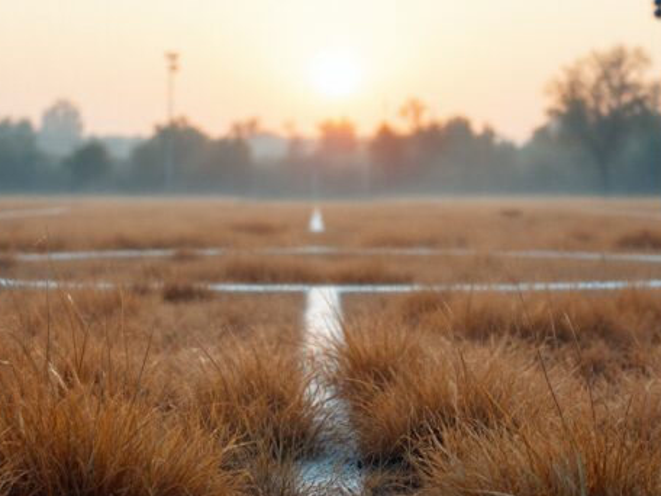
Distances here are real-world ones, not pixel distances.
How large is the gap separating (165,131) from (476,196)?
31.0m

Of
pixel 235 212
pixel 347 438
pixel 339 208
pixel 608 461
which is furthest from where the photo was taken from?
pixel 339 208

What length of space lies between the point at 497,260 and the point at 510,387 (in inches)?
353

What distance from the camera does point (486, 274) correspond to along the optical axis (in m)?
9.82

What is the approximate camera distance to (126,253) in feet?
48.4

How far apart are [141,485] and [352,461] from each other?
4.00 ft

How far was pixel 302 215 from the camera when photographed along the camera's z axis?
110 ft

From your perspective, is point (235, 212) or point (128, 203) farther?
point (128, 203)

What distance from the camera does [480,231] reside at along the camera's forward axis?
20886 millimetres

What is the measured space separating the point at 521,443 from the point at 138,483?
132 cm

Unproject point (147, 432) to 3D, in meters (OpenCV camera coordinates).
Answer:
(-0.66, 0.66, 2.88)

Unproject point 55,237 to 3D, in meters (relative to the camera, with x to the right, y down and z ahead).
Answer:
(-6.08, -0.24, 17.32)

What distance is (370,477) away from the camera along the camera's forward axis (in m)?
3.38

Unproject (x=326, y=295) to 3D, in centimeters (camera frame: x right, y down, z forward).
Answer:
(-5, 54, 919)

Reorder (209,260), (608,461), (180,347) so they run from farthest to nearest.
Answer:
1. (209,260)
2. (180,347)
3. (608,461)

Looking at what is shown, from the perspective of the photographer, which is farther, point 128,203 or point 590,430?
point 128,203

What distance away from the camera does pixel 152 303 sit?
25.5ft

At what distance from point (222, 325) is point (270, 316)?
0.75 m

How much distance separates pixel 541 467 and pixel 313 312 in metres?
5.33

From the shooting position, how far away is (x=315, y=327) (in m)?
6.11

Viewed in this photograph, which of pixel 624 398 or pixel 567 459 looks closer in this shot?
pixel 567 459

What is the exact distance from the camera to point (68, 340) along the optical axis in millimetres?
4343

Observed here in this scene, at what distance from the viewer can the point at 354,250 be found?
15642 mm
